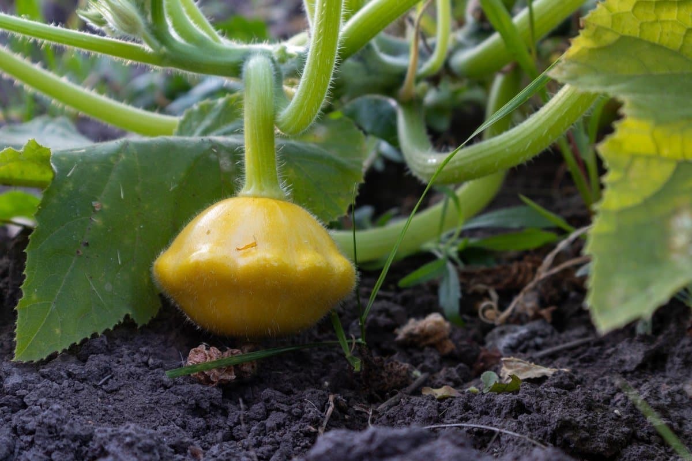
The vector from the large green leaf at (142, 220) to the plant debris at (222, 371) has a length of 9.8 centimeters.
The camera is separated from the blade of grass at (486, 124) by 50.8 centimeters.
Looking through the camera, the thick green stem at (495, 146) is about 58.5 centimeters away.
